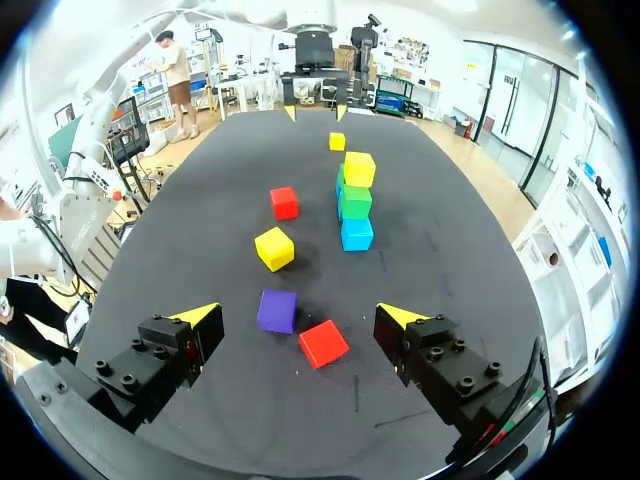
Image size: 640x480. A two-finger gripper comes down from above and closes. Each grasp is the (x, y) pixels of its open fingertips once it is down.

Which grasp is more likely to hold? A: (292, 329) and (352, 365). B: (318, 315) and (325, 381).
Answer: B

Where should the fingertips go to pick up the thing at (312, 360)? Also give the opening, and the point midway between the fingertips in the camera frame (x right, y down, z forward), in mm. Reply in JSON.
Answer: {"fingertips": [[294, 362], [347, 334]], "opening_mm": 54, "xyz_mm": [14, 103, 167]}

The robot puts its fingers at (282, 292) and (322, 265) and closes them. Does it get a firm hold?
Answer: No

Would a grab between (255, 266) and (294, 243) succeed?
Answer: Yes

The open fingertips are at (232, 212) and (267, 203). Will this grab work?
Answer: No

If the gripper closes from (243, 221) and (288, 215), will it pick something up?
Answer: No

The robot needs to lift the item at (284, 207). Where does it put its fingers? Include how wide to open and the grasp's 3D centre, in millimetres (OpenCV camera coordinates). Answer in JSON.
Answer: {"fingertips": [[265, 212], [301, 204]], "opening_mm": 52, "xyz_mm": [-31, -34, 289]}

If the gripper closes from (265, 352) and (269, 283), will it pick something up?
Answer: Yes

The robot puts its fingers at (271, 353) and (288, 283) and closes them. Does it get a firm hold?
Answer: Yes

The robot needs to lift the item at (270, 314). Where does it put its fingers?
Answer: [[252, 312], [307, 319]]

